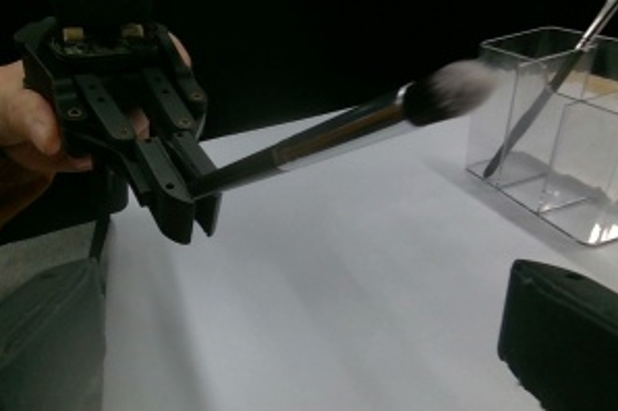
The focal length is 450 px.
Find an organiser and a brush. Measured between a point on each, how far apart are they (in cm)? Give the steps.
Organiser: pixel (592, 169), depth ~ 26.0 cm
Brush: pixel (442, 96), depth ~ 6.9 cm
Gap across the image ~ 16.7 cm
Depth gap = 26.0 - 6.9 = 19.1 cm
Distance = sqrt(gap across the image**2 + depth gap**2) = sqrt(16.7**2 + 19.1**2) = 25.4 cm
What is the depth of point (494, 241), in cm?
30.0
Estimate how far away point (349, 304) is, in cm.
27.5
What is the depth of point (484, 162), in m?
0.350
